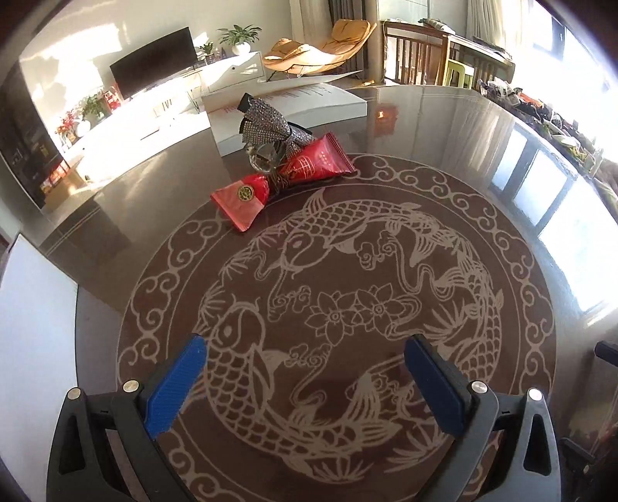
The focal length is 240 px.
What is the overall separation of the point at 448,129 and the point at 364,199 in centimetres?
23.1

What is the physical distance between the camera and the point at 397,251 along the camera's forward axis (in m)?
0.16

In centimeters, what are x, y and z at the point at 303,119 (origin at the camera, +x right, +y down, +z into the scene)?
(0.0, -18.6, 25.6)

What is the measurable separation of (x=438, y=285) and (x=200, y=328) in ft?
0.55

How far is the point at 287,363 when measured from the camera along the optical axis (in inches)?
5.18

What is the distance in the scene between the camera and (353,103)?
26.0 cm

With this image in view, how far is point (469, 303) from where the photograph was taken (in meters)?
0.14

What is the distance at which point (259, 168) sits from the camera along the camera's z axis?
205 millimetres

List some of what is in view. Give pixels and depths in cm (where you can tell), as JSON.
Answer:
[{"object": "flat white box", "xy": [286, 105], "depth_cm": 26.1}, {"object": "white bin wall", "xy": [34, 340]}, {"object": "pink-red pouch", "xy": [241, 201], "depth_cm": 17.9}, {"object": "glittery silver bow hair clip", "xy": [267, 123], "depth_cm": 17.2}, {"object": "cluttered shelf", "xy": [541, 112]}, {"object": "red snack packet", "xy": [318, 160], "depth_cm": 19.3}]

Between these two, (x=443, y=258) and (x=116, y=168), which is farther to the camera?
(x=116, y=168)

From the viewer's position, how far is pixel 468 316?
131 mm

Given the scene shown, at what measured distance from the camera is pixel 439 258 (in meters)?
0.16

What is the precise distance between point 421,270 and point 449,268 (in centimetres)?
2.4

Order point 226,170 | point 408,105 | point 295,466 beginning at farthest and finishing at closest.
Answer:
point 408,105, point 226,170, point 295,466

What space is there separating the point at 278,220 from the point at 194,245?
0.245ft

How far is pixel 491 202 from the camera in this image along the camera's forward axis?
0.593ft

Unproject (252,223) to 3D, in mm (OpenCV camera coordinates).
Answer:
(-42, -37, 191)

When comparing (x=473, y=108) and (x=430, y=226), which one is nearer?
(x=430, y=226)
